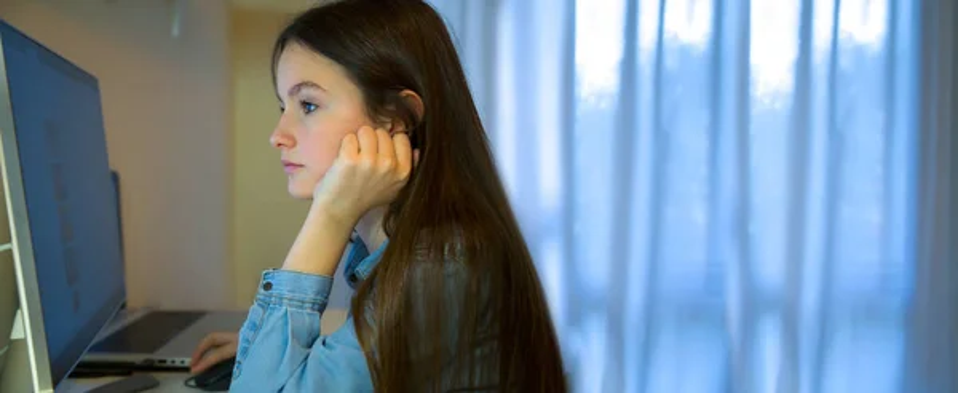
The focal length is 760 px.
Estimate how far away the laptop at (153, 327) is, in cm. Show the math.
Endpoints: (117, 171), (117, 371)
True size ≈ 34.2 cm
Apparent size = 371 − 171 = 200 px
Depth = focal length × true size / apparent size = 760 × 34.2 / 200 = 130.0 cm
